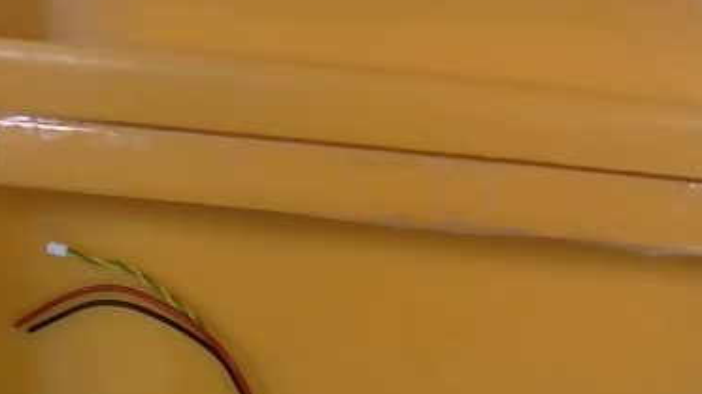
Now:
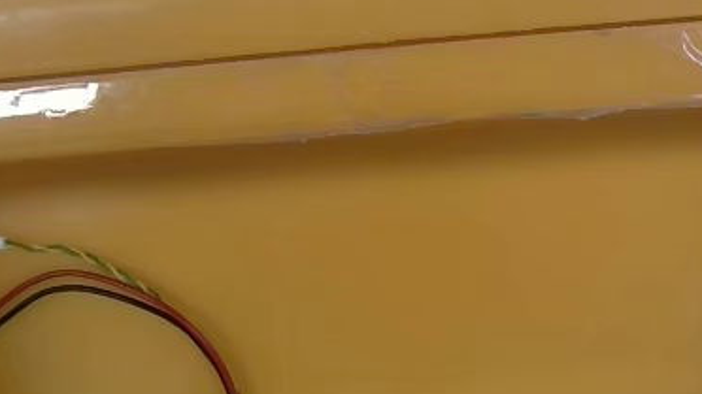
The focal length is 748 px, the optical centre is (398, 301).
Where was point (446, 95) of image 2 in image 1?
[535, 212]
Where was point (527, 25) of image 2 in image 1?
[617, 166]
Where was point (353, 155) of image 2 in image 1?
[413, 230]
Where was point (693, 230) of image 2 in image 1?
out of view
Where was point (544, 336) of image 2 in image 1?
out of view
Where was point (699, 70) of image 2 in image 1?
out of view
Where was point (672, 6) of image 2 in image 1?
out of view
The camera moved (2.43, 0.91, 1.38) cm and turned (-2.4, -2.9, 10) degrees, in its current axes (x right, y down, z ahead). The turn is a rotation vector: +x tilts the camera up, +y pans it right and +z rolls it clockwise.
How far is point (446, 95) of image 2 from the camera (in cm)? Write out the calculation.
In image 1: (535, 212)
Lens distortion: small
Without the rotation = (535, 212) rotated by (2.4, 2.9, -10) degrees = (555, 153)
Disparity in x = 555 - 446 = 109 px
Pixels from centre = 555 - 398 = 157 px
Depth = (focal length · move right - pixels from centre · move ahead) / disparity = (748 · 2.43 - 157 · 1.38) / 109 = (1817.64 - 216.66) / 109 = 1600.98 / 109 = 14.7 cm
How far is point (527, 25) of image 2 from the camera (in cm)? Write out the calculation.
In image 1: (617, 166)
Lens distortion: small
Without the rotation = (617, 166) rotated by (2.4, 2.9, -10) degrees = (630, 91)
Disparity in x = 630 - 527 = 103 px
Pixels from centre = 630 - 398 = 232 px
Depth = (focal length · move right - pixels from centre · move ahead) / disparity = (748 · 2.43 - 232 · 1.38) / 103 = (1817.64 - 320.16) / 103 = 1497.48 / 103 = 14.5 cm
